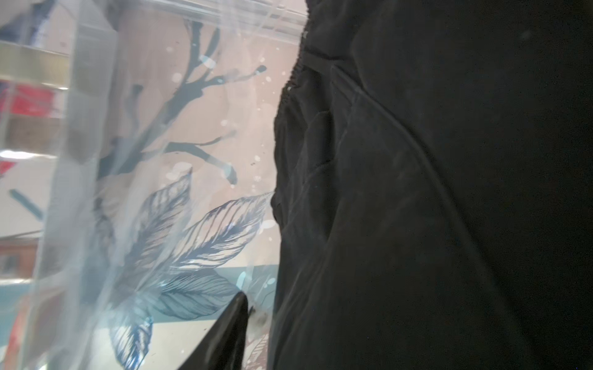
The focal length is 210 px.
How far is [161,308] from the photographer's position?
35.6 cm

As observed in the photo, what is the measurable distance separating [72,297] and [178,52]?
0.41 m

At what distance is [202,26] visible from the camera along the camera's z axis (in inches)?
16.24

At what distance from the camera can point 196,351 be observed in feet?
0.21

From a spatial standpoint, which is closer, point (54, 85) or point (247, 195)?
point (54, 85)

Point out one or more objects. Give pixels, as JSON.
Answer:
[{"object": "dark fabric", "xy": [417, 192]}]

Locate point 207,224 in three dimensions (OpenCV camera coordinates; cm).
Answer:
(-16.7, 7.3, 38.6)

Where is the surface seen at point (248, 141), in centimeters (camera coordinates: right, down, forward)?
(-9.8, -7.7, 41.9)

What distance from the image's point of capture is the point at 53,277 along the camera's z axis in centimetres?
24.6

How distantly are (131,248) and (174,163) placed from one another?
0.504ft

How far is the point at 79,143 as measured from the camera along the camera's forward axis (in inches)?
10.77

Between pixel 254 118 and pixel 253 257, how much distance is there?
0.26 metres

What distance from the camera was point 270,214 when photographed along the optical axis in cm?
41.5

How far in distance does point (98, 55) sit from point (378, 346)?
1.482 feet

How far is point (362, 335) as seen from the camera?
7.0 centimetres

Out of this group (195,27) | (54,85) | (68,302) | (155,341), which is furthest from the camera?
(195,27)

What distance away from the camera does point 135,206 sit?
361 mm

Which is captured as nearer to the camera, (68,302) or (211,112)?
(68,302)
